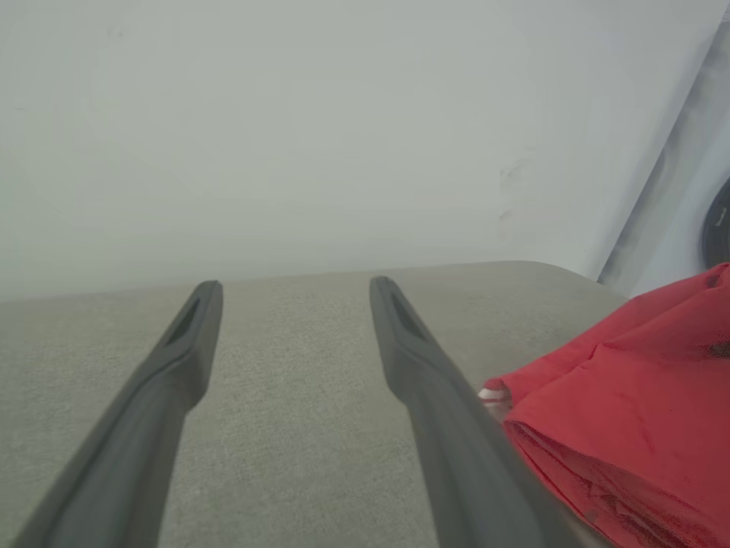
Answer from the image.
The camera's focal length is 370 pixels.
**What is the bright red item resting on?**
The red item is resting on a flat greyish-beige surface.

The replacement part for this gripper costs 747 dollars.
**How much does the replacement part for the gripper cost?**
The replacement part costs 747 dollars.

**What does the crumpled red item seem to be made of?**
It seems to be made of fabric.

**i need the depth for the garment at pixel 651,426
Tell me briefly.**
28.4 cm.

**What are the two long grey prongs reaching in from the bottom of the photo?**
Gripper fingers

